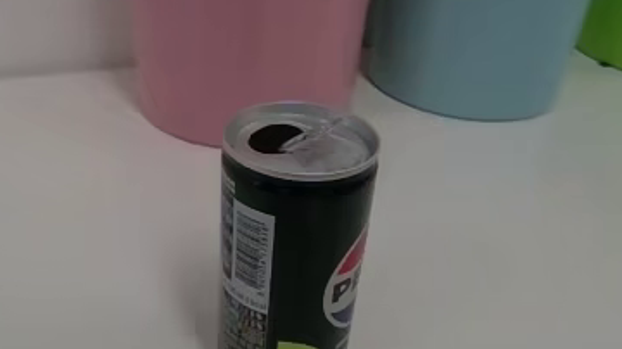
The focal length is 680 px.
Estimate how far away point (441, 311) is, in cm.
31.0
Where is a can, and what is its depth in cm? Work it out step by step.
Location: (298, 253)
Opposite edges: (220, 249), (363, 258)
Apparent size = √((363 − 220)² + (258 − 249)²) = 143 px
True size ≈ 5.0 cm
Depth = focal length × true size ÷ apparent size = 680 × 5.0 ÷ 143 = 23.8 cm
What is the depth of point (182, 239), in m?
0.347
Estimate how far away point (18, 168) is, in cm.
39.8
